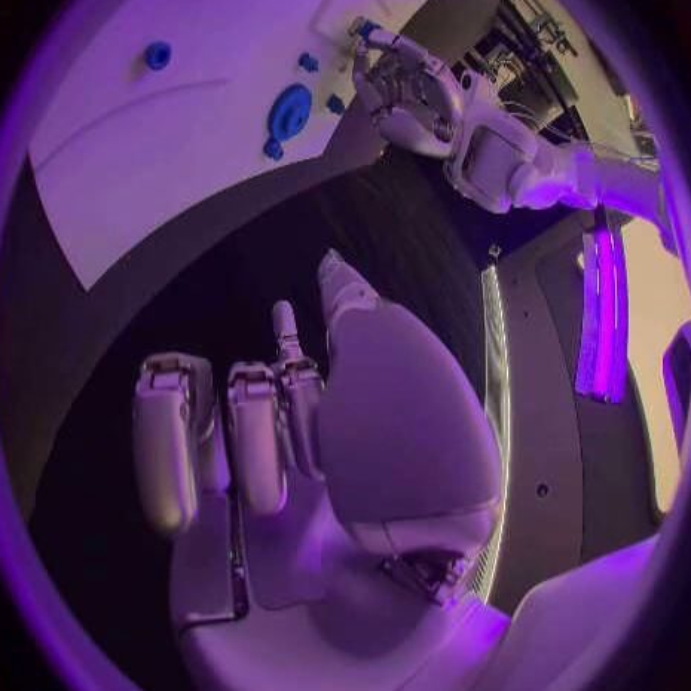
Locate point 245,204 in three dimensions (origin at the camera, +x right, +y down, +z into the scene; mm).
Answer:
(-157, -180, 266)

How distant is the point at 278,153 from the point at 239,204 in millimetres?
97

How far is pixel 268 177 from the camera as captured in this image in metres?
0.265

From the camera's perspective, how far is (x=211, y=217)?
0.708ft

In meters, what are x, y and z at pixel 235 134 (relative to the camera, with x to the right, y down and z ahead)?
(-0.109, -0.170, 0.140)

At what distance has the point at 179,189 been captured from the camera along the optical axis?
129 millimetres

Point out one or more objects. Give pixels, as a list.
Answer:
- board (167, 152)

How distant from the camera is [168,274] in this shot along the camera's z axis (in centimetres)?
20.0

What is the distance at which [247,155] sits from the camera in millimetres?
177

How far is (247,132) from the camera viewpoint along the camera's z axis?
0.496 feet

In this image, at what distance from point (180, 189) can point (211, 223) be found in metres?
0.098

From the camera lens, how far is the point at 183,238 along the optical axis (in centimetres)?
18.9

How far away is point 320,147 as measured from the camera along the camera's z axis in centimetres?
29.4

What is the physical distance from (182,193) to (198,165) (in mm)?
28
